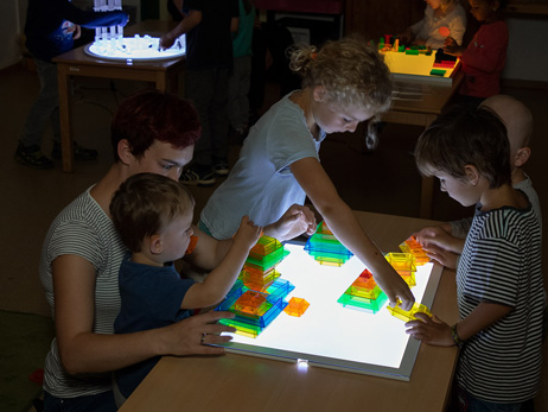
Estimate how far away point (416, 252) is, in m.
2.173
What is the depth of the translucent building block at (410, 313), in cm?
180.6
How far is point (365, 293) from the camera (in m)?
1.857
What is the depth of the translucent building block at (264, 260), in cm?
191.8
